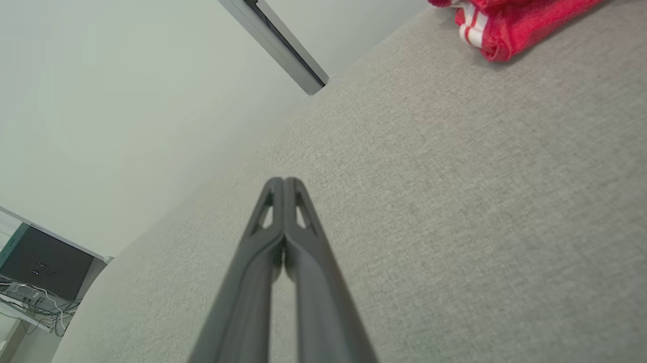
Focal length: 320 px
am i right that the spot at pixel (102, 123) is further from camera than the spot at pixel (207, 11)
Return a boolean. True
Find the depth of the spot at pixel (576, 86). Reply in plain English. Close to 7.8 in.
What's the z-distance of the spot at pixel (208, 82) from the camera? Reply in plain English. Somewhere near 27.3 in.
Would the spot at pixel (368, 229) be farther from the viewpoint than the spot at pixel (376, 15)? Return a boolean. False
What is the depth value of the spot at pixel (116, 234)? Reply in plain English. Close to 40.0 in.
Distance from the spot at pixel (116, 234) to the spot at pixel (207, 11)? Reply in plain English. Around 32.4 in.
